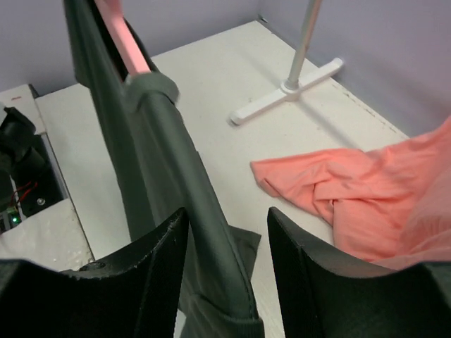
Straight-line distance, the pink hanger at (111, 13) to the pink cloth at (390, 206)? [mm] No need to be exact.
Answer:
531
